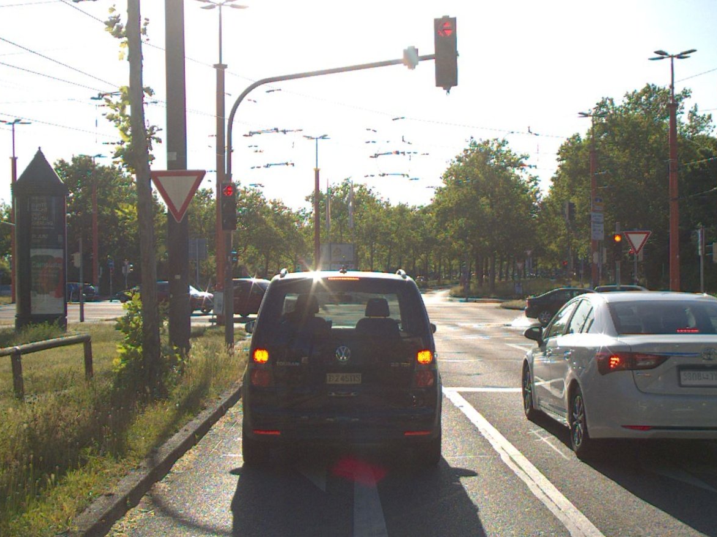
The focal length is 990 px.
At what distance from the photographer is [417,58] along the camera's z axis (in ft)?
56.3

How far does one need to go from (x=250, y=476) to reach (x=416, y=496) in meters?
1.48

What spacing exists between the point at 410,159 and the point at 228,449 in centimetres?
2805

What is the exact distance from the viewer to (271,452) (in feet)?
27.7

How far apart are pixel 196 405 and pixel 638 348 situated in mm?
5090

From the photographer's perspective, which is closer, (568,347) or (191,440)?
(191,440)

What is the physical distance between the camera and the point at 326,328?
9752 mm

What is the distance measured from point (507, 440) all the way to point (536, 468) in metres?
1.49

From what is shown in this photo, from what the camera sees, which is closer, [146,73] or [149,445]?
[149,445]

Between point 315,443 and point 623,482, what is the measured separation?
248 cm

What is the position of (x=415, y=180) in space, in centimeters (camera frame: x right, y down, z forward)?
(223, -331, 3882)

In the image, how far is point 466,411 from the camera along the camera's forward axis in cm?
1202

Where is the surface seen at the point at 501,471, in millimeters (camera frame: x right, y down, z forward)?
(1188, 1607, 8210)

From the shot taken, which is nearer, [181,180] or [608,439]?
[608,439]

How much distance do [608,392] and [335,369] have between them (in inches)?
92.8

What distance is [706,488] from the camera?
7572 millimetres

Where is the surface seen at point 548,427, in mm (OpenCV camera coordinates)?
(2111, 1684, 10941)

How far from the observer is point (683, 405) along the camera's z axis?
26.6ft

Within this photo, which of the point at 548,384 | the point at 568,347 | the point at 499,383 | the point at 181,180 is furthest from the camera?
the point at 499,383

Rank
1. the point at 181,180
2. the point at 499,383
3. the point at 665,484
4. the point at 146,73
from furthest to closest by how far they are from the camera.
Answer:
the point at 499,383, the point at 181,180, the point at 146,73, the point at 665,484

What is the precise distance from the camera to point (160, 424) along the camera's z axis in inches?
374

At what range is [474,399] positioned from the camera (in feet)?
43.9

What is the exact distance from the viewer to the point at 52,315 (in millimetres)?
29787
